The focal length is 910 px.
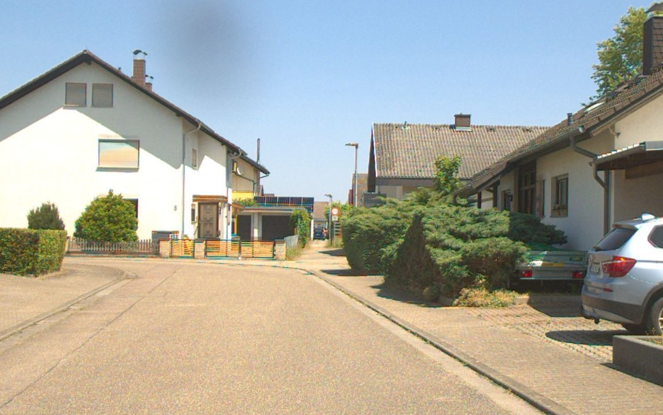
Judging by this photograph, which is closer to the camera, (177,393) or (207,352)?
(177,393)

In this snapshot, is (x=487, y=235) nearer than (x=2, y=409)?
No

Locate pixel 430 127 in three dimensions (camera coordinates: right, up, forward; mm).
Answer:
(5670, 4372, 52159)

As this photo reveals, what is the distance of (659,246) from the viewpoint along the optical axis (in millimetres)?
11866

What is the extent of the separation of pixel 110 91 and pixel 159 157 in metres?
3.97

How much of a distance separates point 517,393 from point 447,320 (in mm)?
6620

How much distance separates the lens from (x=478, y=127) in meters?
52.2

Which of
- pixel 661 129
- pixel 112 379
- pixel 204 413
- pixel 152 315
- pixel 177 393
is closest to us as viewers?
pixel 204 413

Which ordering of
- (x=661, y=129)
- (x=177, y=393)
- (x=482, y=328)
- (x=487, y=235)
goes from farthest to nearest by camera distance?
(x=487, y=235)
(x=661, y=129)
(x=482, y=328)
(x=177, y=393)

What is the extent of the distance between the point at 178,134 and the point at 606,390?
3863 centimetres

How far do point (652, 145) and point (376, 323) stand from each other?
17.7ft

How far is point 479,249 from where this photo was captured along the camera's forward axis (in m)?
17.9

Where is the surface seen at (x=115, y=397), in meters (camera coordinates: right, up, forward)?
(-1.97, -1.66, 8.38)

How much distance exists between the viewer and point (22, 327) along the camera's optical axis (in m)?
14.2

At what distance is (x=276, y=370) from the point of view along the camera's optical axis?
995 cm

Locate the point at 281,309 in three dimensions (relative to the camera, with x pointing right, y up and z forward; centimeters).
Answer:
(-94, -186, 1745)

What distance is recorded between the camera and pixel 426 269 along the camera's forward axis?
2032 cm

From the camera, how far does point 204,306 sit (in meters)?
17.8

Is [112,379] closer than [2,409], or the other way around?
[2,409]

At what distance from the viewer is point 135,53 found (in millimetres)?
48889

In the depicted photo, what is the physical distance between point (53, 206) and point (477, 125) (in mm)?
23637

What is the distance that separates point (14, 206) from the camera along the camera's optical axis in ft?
149

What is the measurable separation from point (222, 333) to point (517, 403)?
5.83 metres
